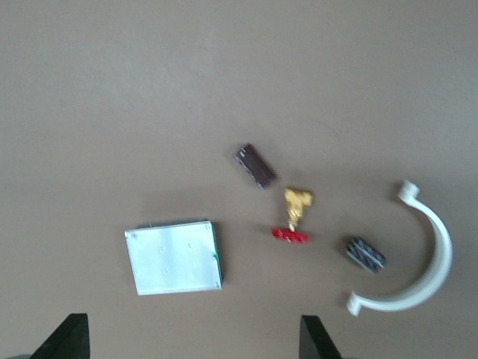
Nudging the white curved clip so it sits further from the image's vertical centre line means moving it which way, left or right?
Right
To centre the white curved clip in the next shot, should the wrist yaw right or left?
Right
